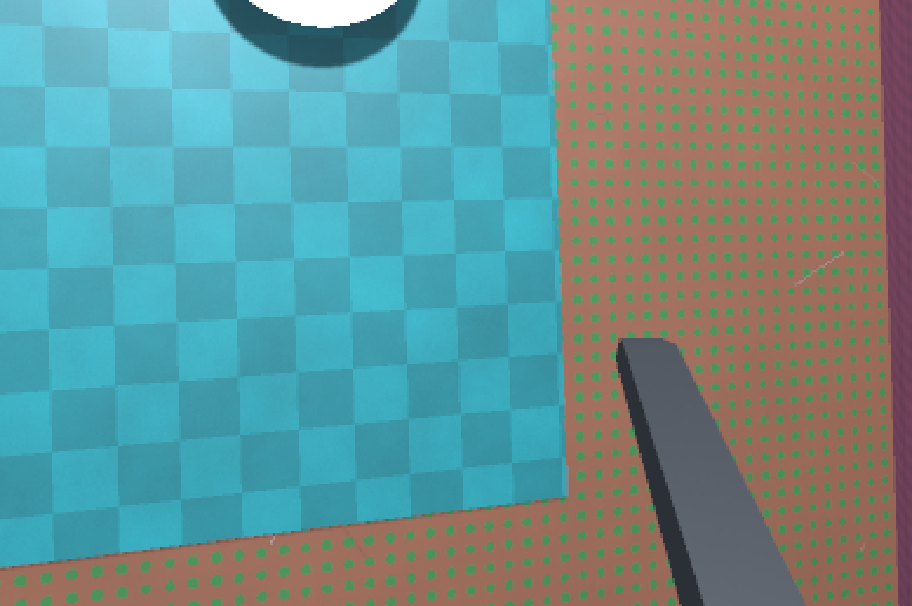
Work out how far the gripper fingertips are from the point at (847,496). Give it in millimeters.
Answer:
391 mm
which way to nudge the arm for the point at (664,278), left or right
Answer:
right
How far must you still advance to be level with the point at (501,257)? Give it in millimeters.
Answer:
197 mm
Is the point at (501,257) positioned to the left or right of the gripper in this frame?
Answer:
right
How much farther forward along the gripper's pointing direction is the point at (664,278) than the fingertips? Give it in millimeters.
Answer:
209 mm
